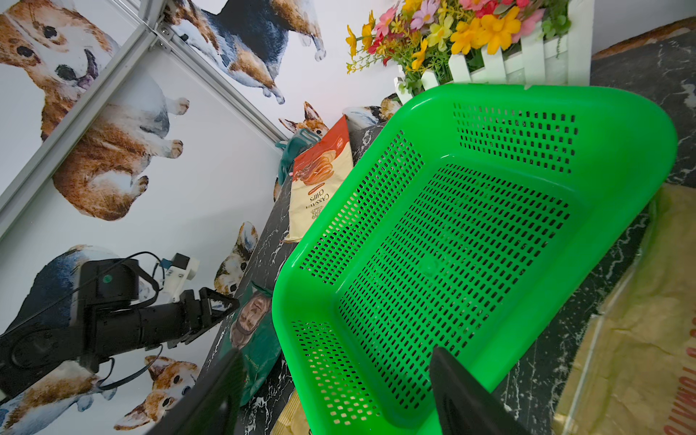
Straight-line distance, gripper fingertips to the green basket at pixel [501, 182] in cm?
31.9 cm
